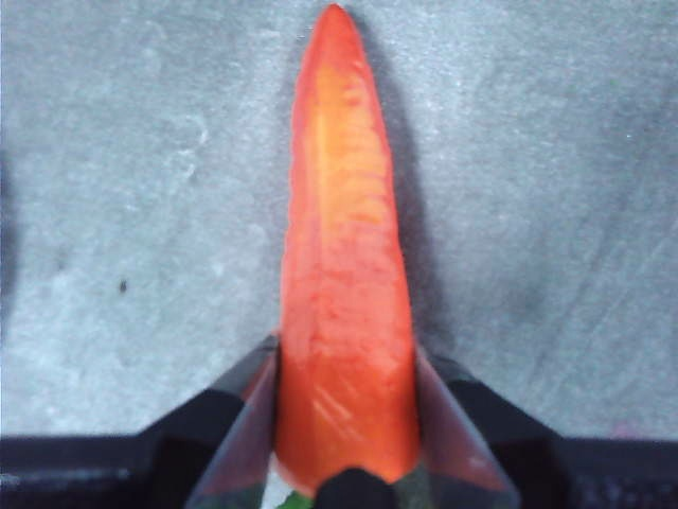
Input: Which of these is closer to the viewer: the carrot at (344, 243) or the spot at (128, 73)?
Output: The carrot at (344, 243).
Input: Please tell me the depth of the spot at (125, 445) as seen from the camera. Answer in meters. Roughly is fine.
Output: 0.06 m.
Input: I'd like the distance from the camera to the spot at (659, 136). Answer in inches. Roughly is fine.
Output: 6 in.
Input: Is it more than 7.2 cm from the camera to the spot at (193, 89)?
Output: Yes.
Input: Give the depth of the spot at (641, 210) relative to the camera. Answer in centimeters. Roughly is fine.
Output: 14 cm.
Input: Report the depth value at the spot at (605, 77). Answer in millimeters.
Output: 151 mm.
